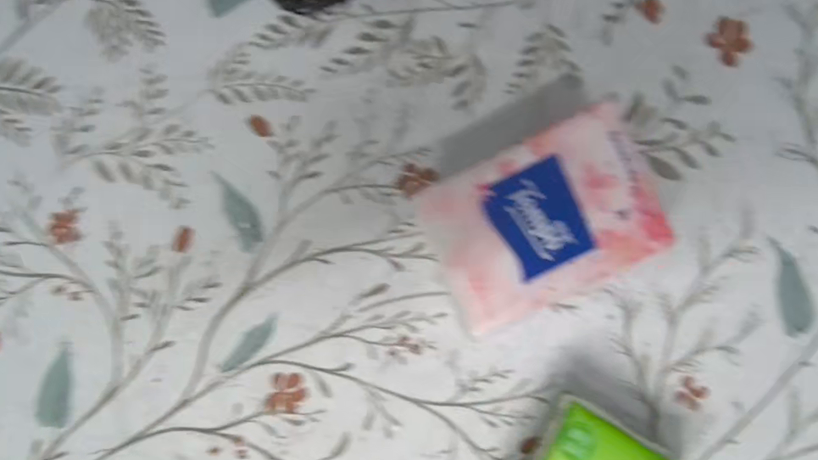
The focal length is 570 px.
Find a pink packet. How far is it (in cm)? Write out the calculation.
Location: (548, 215)
Edge pixels: (443, 270), (648, 170)
Apparent size = sqrt((648 - 443)^2 + (270 - 170)^2) = 228 px
True size: about 7.9 cm
Depth = focal length * true size / apparent size = 570 * 7.9 / 228 = 19.8 cm
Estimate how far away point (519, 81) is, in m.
0.230
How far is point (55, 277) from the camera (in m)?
0.231
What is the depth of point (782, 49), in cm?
22.9
